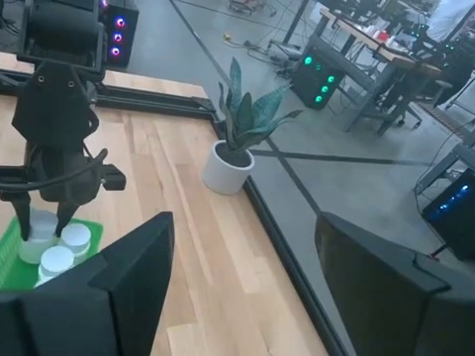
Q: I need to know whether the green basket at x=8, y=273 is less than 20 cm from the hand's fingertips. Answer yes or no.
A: No.
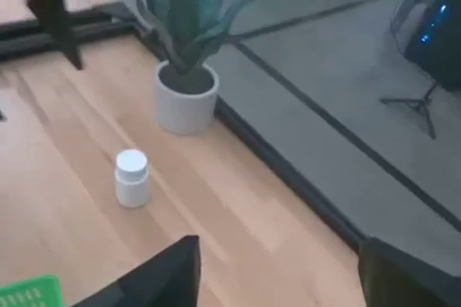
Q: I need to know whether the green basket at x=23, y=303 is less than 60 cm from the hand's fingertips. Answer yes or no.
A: Yes.
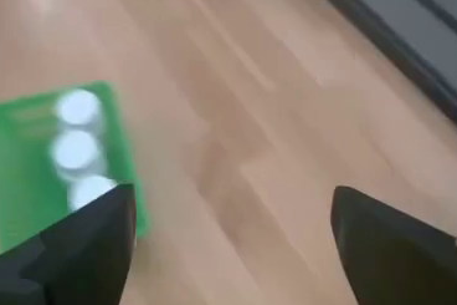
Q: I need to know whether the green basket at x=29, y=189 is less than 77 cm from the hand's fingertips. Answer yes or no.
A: Yes.
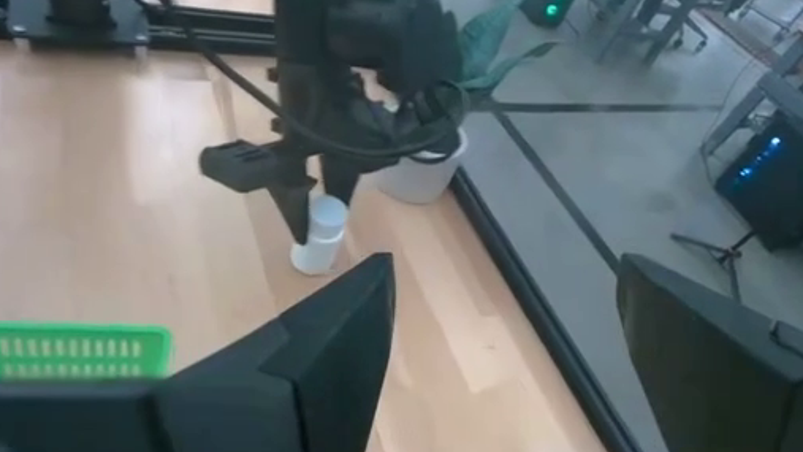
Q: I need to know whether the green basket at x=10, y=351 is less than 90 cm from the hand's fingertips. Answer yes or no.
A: Yes.
